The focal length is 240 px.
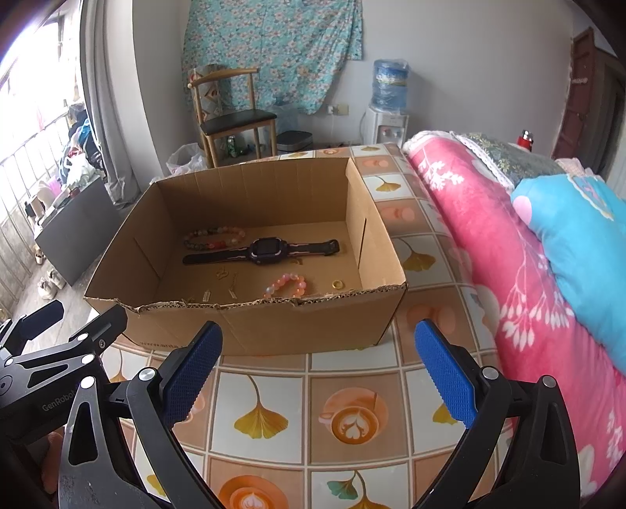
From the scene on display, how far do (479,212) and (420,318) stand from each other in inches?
10.04

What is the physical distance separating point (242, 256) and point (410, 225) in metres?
0.260

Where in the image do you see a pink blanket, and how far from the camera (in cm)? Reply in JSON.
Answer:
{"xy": [489, 243], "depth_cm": 32.3}

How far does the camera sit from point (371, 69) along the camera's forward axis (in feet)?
4.372

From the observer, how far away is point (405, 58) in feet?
4.032

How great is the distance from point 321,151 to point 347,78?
131.7cm

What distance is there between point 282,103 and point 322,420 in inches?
73.06

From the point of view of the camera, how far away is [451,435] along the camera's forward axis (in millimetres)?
162

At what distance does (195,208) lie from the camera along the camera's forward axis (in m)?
0.335

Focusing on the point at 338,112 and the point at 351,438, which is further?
the point at 338,112

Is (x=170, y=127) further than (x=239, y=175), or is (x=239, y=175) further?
(x=170, y=127)

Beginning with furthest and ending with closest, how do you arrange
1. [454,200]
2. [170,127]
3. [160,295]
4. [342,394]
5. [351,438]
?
[170,127] > [454,200] > [160,295] > [342,394] > [351,438]

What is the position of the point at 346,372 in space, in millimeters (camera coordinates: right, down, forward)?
(26, 116, 223)

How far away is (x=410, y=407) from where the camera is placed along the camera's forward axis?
192mm

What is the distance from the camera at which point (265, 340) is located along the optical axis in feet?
0.668

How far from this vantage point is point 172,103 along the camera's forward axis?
1.228 m

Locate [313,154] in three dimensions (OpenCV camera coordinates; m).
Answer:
(-0.017, -0.266, 0.581)

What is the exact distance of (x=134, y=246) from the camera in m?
0.238
